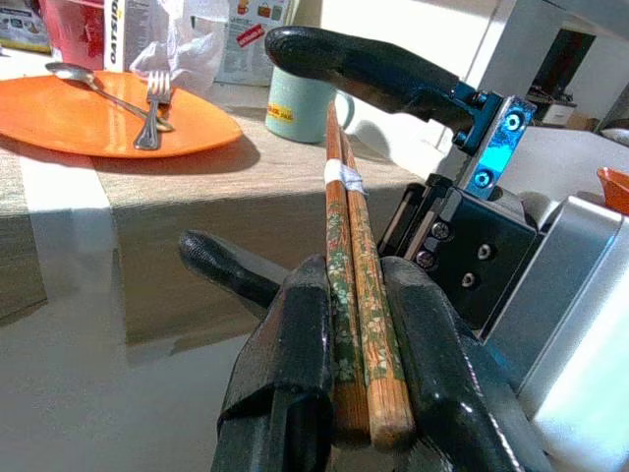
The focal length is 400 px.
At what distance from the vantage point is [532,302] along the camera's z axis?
8.3 centimetres

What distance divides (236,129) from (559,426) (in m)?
0.396

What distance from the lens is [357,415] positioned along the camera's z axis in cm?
6.0

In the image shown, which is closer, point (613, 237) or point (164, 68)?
point (613, 237)

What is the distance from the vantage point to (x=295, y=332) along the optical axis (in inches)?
2.51

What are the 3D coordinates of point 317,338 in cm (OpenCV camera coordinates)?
(0.0, 1.7, 6.3)

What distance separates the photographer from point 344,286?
7.9cm

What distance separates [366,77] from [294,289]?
81mm

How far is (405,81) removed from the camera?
124 millimetres

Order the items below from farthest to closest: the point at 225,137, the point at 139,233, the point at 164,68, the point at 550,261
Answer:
the point at 164,68
the point at 225,137
the point at 139,233
the point at 550,261

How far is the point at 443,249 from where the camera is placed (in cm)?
11.9

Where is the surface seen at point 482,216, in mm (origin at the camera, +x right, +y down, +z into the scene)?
(48, -5, 115)

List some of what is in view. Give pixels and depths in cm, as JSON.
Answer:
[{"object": "chopsticks", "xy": [336, 206], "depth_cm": 12.6}]

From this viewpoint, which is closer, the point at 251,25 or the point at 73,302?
the point at 73,302

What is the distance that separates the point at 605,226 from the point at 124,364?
42.7 centimetres

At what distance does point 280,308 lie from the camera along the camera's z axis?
70 millimetres

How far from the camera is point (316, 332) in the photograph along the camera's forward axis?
64 millimetres

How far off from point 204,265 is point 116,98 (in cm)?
38.4
